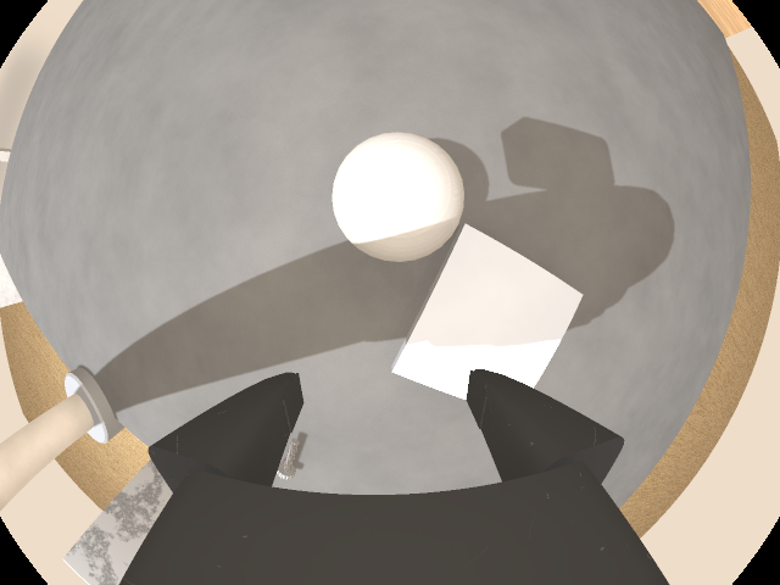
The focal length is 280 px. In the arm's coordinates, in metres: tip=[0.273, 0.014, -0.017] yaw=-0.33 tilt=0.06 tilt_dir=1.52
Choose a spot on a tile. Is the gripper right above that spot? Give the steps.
Tile: pixel (485, 317)
Spot straight below the gripper: (385, 348)
Error right in the image ≈ 0.055 m
Error up in the image ≈ 0.020 m
Image right, in the arm's axes = (cos(yaw), sin(yaw)) = (cos(-0.33), sin(-0.33)) = (0.946, -0.324)
Image up, in the arm's axes = (-sin(yaw), cos(yaw)) = (0.324, 0.946)
Move = error right × image right + error up × image up = 0.055 × (0.946, -0.324) + 0.020 × (0.324, 0.946) = (0.059, 0.001) m
New position = tip + move = (0.273, 0.014) + (0.059, 0.001) = (0.332, 0.015) m
Length of the move = √(0.059² + 0.001²) = 0.059 m
Lined up (within 0.02 m)? 0.059 ≥ 0.02, so no
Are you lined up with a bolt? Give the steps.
Bolt: pixel (287, 468)
Spot straight below the gripper: (385, 348)
Error right in the image ≈ -0.073 m
Error up in the image ≈ -0.093 m
Image right, in the arm's axes = (cos(yaw), sin(yaw)) = (cos(-0.33), sin(-0.33)) = (0.946, -0.324)
Image up, in the arm's axes = (-sin(yaw), cos(yaw)) = (0.324, 0.946)
Move = error right × image right + error up × image up = -0.073 × (0.946, -0.324) + (-0.093) × (0.324, 0.946) = (-0.099, -0.064) m
New position = tip + move = (0.273, 0.014) + (-0.099, -0.064) = (0.174, -0.050) m
Length of the move = √((-0.099)² + (-0.064)²) = 0.118 m
Lined up (within 0.02 m)? 0.118 ≥ 0.02, so no
